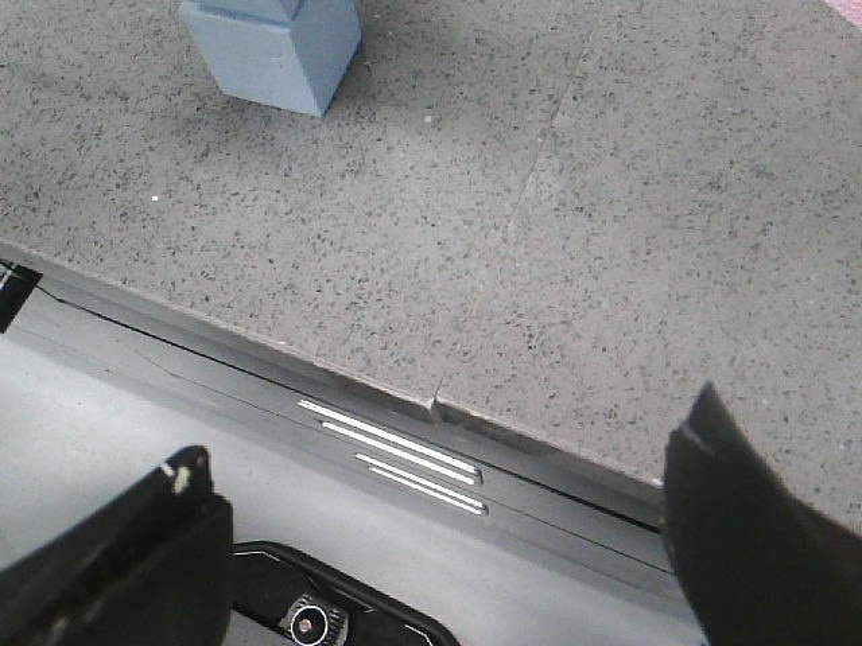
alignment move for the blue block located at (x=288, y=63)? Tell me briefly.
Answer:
7.1 centimeters left and 6.8 centimeters up, then it's aligned.
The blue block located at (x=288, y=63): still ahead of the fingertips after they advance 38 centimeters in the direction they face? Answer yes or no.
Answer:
no
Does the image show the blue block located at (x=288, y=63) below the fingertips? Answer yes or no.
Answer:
No.
